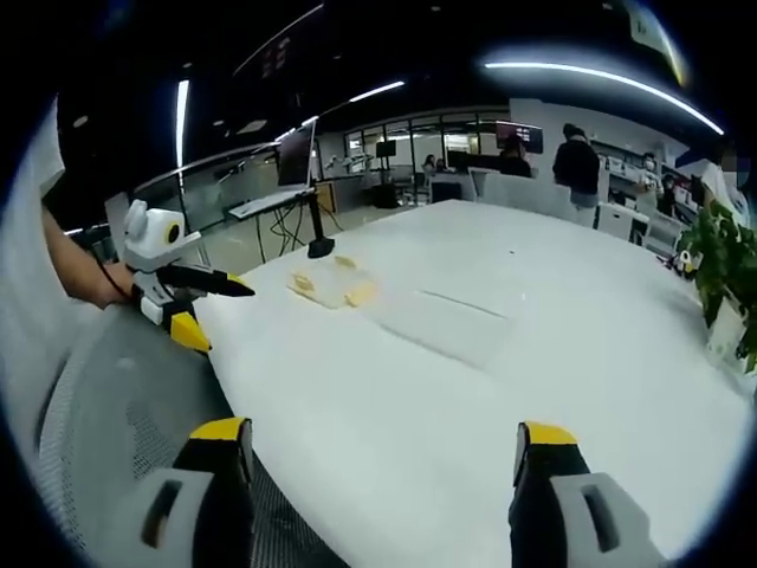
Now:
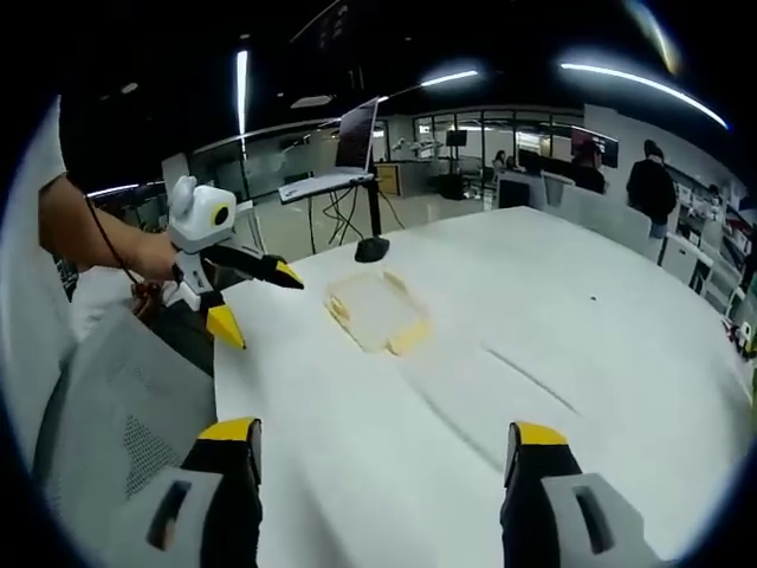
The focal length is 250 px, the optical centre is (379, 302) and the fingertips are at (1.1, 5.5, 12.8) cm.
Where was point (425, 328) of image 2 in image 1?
[375, 287]
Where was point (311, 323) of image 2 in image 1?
[277, 302]
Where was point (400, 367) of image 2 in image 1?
[361, 312]
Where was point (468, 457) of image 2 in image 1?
[428, 355]
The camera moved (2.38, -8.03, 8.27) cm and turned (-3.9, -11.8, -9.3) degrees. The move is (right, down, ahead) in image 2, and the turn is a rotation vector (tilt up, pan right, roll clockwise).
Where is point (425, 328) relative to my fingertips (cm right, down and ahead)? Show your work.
Same point in image 1: (375, 287)
Lens distortion: small
With the camera's turn undone = (375, 287) rotated by (3.9, 11.8, 9.3) degrees = (431, 273)
Shift in y = 273 - 328 = -55 px
Pixels from centre = 273 - 302 = -29 px
Depth = (focal length * move down - pixels from centre * move ahead) / shift = (250 * (-8.03) - (-29) * 8.27) / (-55) = (-2007.5 - (-239.83)) / (-55) = -1767.67 / (-55) = 32.1 cm
Right of the camera = (x - centre x) * depth / focal length = (425 - 379) * 32.1 / 250 = 5.9 cm
Down from the camera = (y - centre y) * depth / focal length = (328 - 302) * 32.1 / 250 = 3.3 cm
From the fingertips = (right, down, depth) - fingertips = (5.9, 3.3, 32.1) - (1.1, 5.5, 12.8) = (4.8, -2.2, 19.3) cm
Between the fingers? no
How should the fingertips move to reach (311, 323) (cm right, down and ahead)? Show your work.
Same point in image 1: (277, 302)
Lens distortion: small
With the camera's turn undone = (277, 302) rotated by (3.9, 11.8, 9.3) degrees = (335, 274)
Shift in y = 274 - 323 = -49 px
Pixels from centre = 274 - 302 = -28 px
Depth = (focal length * move down - pixels from centre * move ahead) / shift = (250 * (-8.03) - (-28) * 8.27) / (-49) = (-2007.5 - (-231.56)) / (-49) = -1775.94 / (-49) = 36.2 cm
Right of the camera: about -10.2 cm
Down from the camera: about 3.2 cm
From the fingertips = (right, down, depth) - fingertips = (-10.2, 3.2, 36.2) - (1.1, 5.5, 12.8) = (-11.3, -2.3, 23.4) cm
Between the fingers? no
